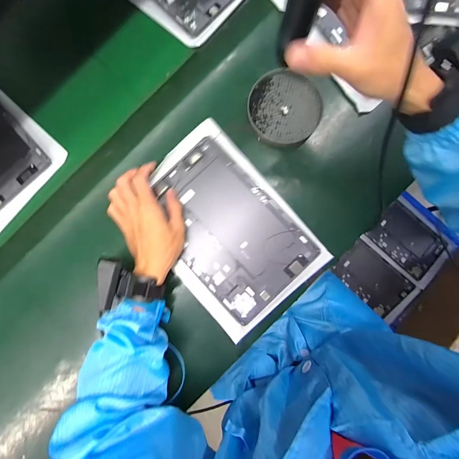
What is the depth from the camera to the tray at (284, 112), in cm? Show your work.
Edge pixels: (284, 68), (284, 147)
Physical span parallel to the image plane ≈ 12.2 cm
Span in the image = 147 − 68 = 79 px
Focal length ≈ 270 px
Depth = focal length × physical span / span in the image = 270 × 12.2 / 79 = 41.7 cm
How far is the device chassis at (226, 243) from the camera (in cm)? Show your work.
Edge pixels: (167, 172), (282, 290)
Physical span parallel to the image plane ≈ 25.8 cm
Span in the image = √((282 − 167)² + (290 − 172)²) = 165 px
Depth = focal length × physical span / span in the image = 270 × 25.8 / 165 = 42.2 cm
